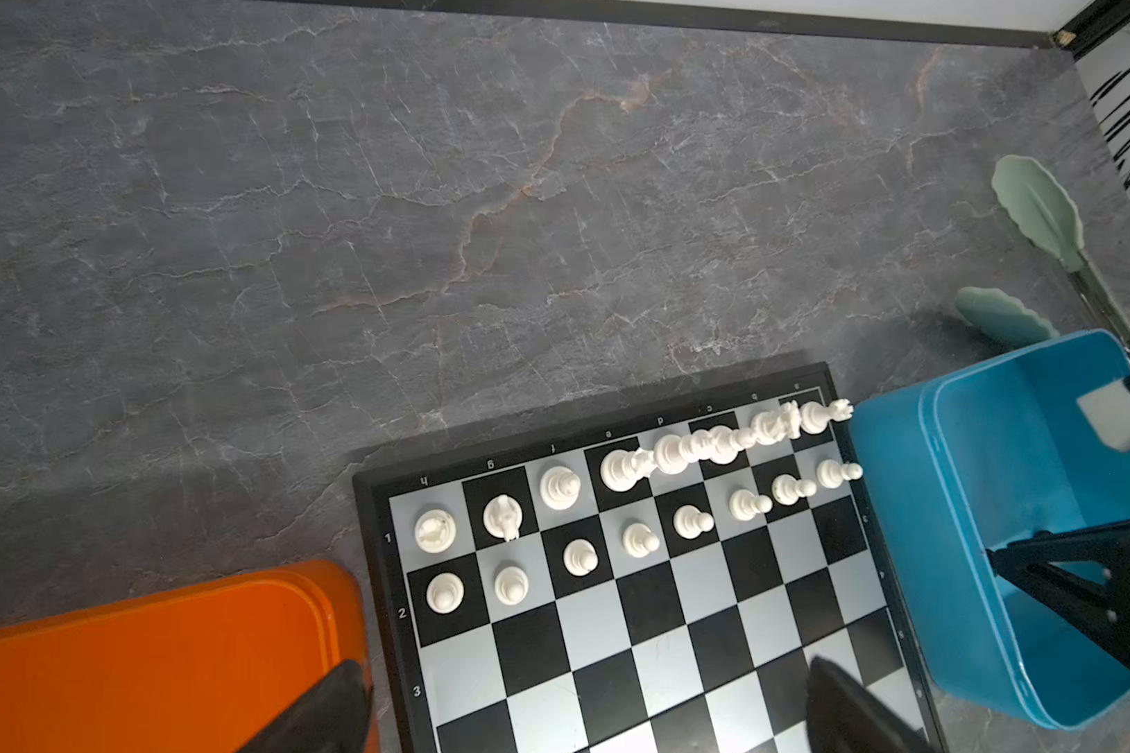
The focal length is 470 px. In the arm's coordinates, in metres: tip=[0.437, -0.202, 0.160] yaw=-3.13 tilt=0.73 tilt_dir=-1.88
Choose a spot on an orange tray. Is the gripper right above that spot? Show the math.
Orange tray: pixel (108, 677)
Going straight down, the gripper lands at: (511, 601)
Error right in the picture: about -0.156 m
Error up in the picture: about -0.023 m
Picture right, in the arm's axes = (cos(yaw), sin(yaw)) = (cos(-3.13), sin(-3.13)) = (-1.000, -0.012)
Picture up, in the arm's axes = (-sin(yaw), cos(yaw)) = (0.012, -1.000)
Move = error right * picture right + error up * picture up = -0.156 * (-1.000, -0.012) + (-0.023) * (0.012, -1.000) = (0.156, 0.025) m
Goal = tip + move = (0.437, -0.202) + (0.156, 0.025) = (0.593, -0.177) m
Length of the move = sqrt(0.156^2 + 0.025^2) = 0.158 m
Lined up (within 0.02 m)? 0.158 >= 0.02, so no
